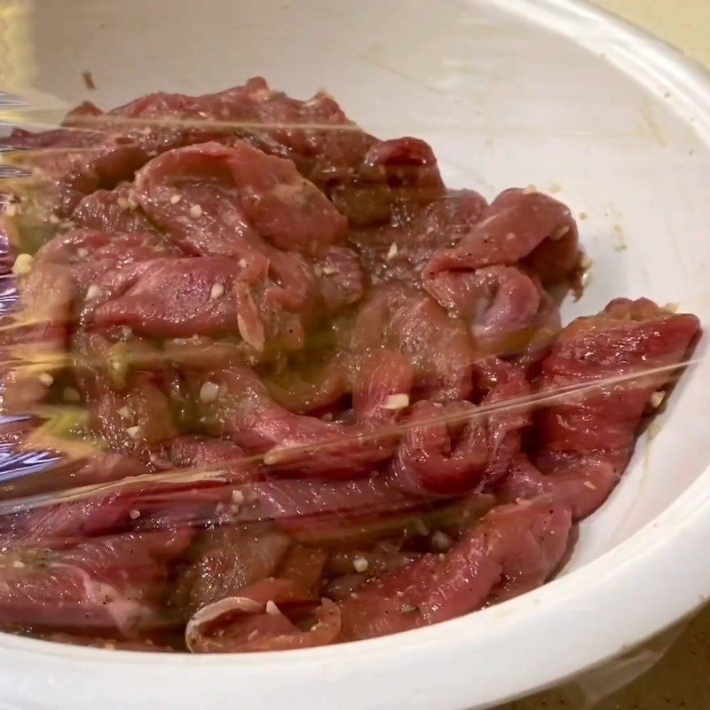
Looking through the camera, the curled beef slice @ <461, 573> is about 0.342 m away.
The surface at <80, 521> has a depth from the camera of 0.343 m.
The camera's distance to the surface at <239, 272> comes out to 0.377 m.
